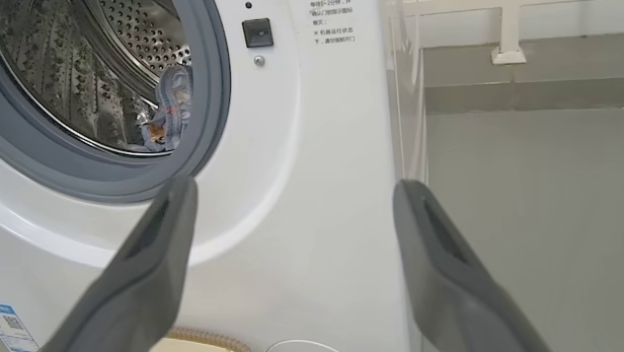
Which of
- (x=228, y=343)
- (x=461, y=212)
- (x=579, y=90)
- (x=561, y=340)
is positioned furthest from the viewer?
(x=579, y=90)

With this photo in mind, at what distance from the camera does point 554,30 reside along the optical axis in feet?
3.648

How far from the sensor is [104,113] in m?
0.691

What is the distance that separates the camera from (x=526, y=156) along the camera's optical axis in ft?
3.068

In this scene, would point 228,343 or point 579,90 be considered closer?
point 228,343

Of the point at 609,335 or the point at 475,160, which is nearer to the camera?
the point at 609,335

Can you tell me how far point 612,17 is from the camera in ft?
3.521

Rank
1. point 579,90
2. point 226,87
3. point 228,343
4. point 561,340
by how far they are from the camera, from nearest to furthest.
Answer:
point 226,87 < point 228,343 < point 561,340 < point 579,90

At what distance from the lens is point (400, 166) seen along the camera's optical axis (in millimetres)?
399

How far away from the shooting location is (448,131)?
105.2 cm

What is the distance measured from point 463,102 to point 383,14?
79.0 centimetres

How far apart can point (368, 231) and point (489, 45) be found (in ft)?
2.796

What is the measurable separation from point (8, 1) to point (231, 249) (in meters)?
0.402

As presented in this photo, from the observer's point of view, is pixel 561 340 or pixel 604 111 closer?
pixel 561 340

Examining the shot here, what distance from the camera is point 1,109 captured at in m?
0.492

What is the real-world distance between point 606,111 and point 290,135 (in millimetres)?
883

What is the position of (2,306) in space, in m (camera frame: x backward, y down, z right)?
(-0.636, 0.170, -0.400)

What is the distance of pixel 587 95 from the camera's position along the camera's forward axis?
99.9 centimetres

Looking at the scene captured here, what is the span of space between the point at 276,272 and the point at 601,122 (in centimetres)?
81.1

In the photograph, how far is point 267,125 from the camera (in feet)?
1.320

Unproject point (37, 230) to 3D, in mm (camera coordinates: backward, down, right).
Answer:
(-541, 62, -304)

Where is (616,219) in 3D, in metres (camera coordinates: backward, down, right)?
(-0.775, 0.063, 0.452)

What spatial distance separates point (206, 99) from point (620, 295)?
581 mm
